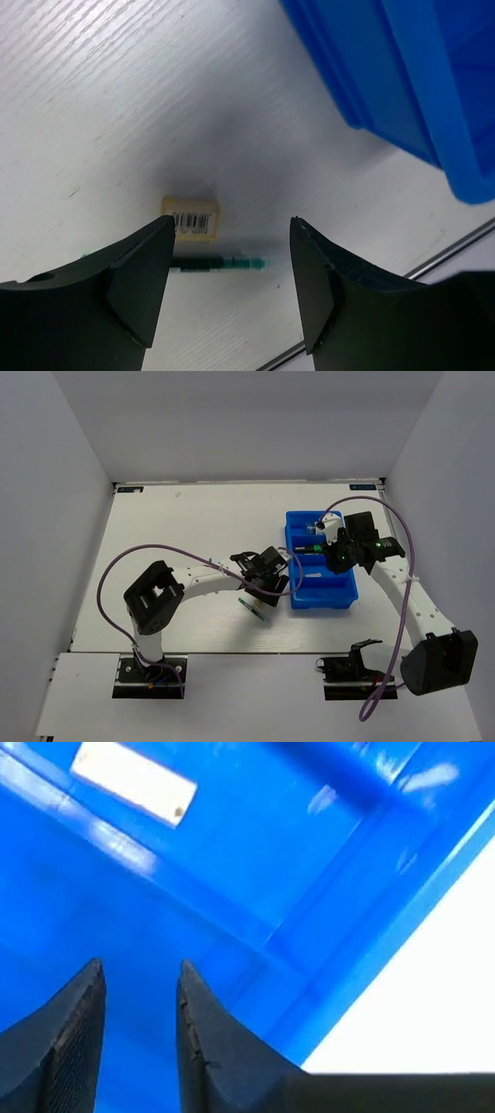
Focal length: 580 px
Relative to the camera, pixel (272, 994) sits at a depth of 26.1cm.
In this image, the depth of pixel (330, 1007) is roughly 22.7cm.
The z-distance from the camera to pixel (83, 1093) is 11.4cm.
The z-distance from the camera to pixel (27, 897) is 26.9cm.
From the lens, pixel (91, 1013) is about 12.0cm away.
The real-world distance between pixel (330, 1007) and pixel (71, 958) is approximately 13.2cm.
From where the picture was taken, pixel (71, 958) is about 28.3cm away.
